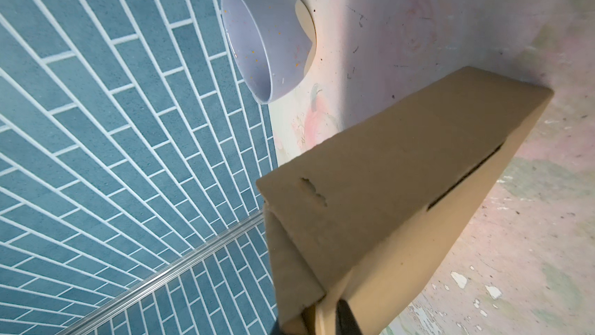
The three-part move needed to put the fingertips on the box @ column 373, row 203 is 0.9 inches to the right, 1.5 inches up and 0.5 inches forward.
Measured sideways from the fingers, the position of the cup @ column 268, row 24 is 1.7 inches to the left.
Along the gripper's pointing direction, the cup @ column 268, row 24 lies ahead of the fingertips by 8.1 inches.
